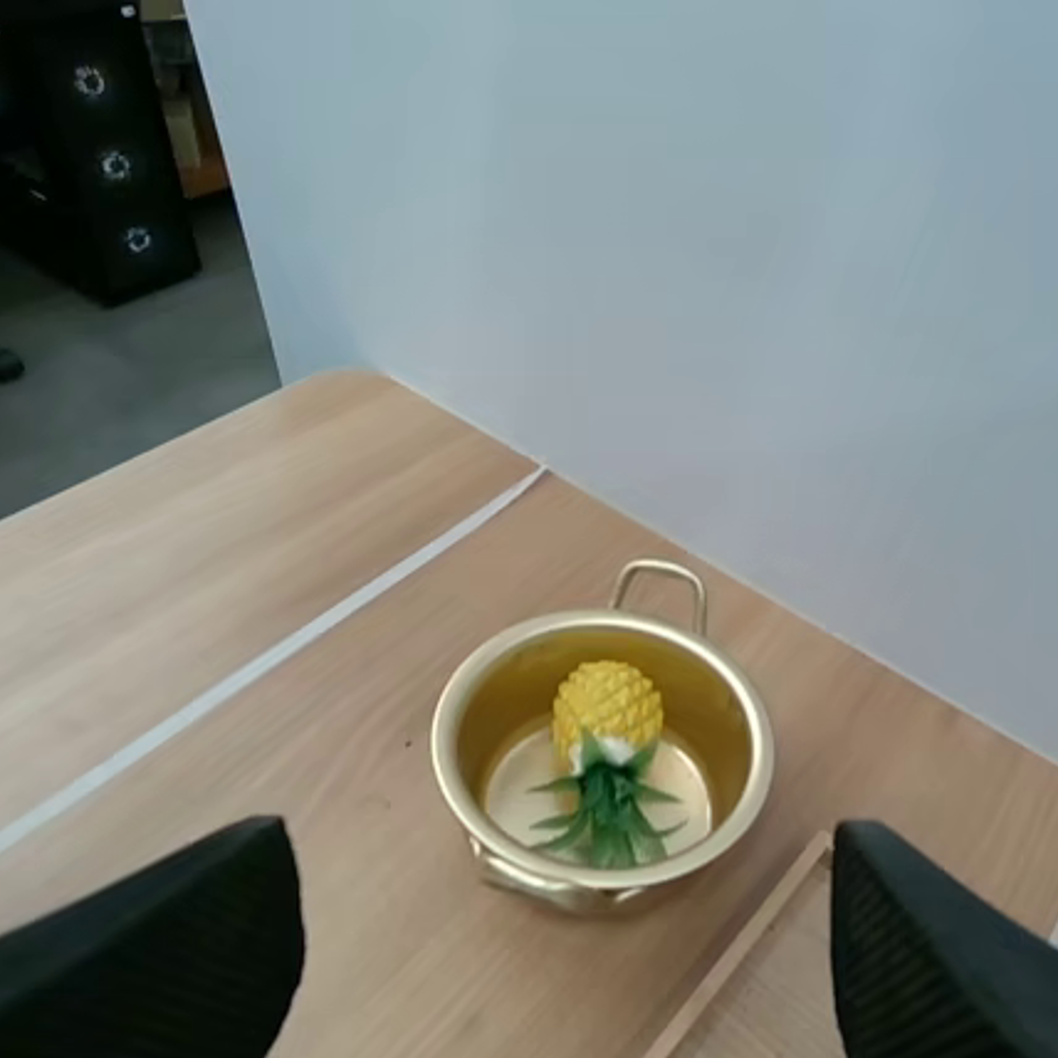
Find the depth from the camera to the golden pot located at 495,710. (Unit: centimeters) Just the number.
51.2
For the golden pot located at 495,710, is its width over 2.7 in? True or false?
True.
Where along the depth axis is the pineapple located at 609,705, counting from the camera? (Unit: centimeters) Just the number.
49.5
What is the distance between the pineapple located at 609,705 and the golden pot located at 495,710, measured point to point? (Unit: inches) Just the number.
2.5
